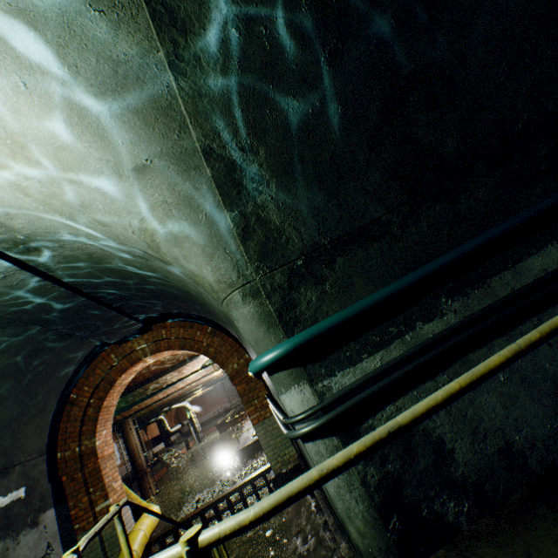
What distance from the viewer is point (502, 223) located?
7.52 ft

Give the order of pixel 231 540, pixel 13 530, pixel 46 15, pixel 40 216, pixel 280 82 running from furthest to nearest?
pixel 231 540 > pixel 13 530 > pixel 40 216 > pixel 280 82 > pixel 46 15

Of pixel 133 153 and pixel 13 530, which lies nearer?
pixel 133 153

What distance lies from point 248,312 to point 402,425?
161cm

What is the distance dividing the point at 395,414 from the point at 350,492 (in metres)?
0.63

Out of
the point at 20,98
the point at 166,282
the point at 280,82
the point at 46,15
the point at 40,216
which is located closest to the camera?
the point at 46,15

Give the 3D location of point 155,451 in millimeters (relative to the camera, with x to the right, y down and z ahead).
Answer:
(-14468, 20194, 32719)

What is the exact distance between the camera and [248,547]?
511 cm

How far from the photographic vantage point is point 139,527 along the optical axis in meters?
5.71

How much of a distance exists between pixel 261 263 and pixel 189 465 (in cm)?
4095

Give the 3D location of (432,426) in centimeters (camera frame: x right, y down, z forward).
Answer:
(115, 112, 211)

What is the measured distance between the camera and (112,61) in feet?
5.56

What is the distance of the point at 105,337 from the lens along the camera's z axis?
5836 mm

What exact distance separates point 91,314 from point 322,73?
4.80m

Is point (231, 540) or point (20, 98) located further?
point (231, 540)

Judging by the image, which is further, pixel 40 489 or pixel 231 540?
pixel 231 540

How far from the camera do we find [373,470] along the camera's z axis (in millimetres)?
2010

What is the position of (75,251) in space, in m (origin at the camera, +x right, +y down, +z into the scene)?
(-2.27, -0.31, 3.11)

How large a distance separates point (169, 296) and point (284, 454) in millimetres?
4336

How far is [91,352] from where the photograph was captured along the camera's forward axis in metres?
6.17

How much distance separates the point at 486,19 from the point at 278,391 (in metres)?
3.35

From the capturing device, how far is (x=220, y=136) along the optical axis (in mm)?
2096

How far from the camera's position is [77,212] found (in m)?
2.35
